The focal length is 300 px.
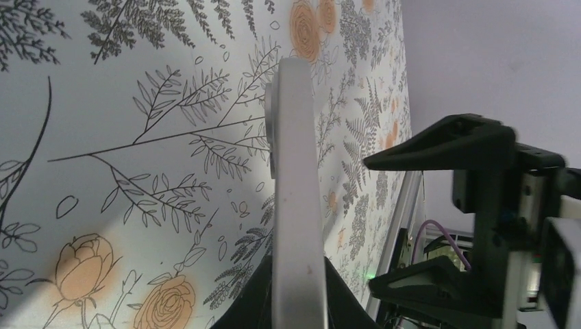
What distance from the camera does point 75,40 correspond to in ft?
0.275

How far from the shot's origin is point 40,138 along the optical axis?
78mm

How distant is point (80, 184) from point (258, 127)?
8.8 cm

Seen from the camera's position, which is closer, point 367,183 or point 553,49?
point 367,183

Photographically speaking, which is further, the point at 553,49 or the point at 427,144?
the point at 553,49

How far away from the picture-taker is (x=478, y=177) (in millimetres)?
205

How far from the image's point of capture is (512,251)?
0.172 metres

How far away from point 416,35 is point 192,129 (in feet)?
1.586

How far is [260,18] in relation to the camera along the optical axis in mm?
153

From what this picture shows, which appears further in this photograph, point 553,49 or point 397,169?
point 553,49

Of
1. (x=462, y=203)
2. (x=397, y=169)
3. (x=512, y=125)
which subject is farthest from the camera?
(x=512, y=125)

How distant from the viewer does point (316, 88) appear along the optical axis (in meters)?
0.212

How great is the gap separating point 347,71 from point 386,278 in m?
0.174

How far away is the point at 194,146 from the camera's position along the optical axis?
12.3 cm

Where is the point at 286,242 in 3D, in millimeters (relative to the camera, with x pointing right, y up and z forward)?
(-1, -17, 64)

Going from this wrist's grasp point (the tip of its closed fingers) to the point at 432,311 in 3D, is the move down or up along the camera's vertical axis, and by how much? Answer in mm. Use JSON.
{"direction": "down", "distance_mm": 64}

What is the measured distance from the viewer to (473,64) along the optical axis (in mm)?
484

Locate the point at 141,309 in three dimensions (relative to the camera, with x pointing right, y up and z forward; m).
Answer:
(-0.054, -0.053, 0.106)

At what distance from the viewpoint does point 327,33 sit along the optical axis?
223 mm

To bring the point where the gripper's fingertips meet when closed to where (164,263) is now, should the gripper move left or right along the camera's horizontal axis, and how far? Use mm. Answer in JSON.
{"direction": "left", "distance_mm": 51}

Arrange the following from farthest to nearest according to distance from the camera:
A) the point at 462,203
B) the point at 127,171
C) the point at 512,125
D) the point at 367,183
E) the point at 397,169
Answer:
the point at 512,125
the point at 367,183
the point at 462,203
the point at 397,169
the point at 127,171

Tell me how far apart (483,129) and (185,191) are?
0.163 m

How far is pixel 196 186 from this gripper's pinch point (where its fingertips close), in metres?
0.057

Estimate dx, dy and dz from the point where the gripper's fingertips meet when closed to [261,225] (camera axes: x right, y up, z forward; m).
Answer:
(-0.019, 0.000, 0.071)

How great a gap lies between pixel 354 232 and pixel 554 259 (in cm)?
17.0

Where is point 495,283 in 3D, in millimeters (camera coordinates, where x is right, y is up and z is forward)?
(131, -77, 189)

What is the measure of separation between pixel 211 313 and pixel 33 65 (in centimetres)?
11.7
